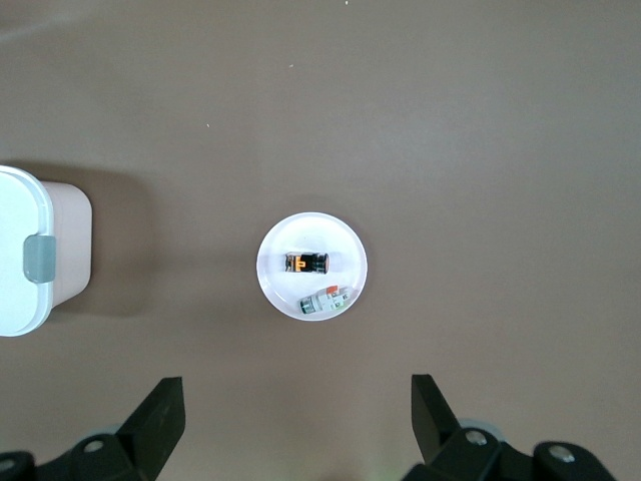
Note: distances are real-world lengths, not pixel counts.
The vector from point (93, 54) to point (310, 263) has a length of 0.498 m.
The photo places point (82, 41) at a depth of 0.633 m.
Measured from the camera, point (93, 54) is 0.635 m away.
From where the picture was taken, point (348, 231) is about 0.645 m away.
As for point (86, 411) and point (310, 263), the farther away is point (86, 411).
